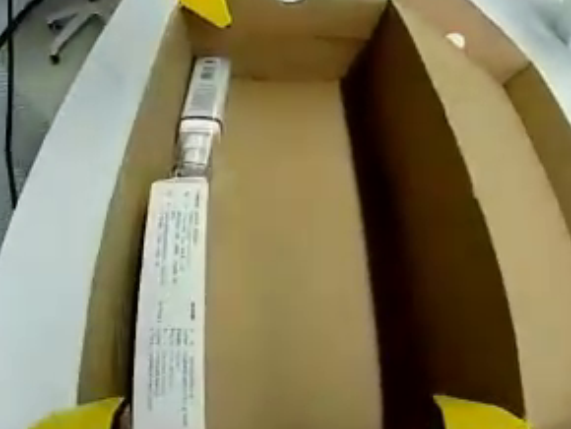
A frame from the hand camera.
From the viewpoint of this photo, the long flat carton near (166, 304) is 158 mm away.
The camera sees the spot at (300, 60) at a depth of 318 mm.
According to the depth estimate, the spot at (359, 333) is 221 mm from the camera.
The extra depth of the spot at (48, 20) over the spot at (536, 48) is 1201 mm.
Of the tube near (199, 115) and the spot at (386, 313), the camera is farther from the tube near (199, 115).
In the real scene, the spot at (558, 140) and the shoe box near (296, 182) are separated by 217 mm, point to point.
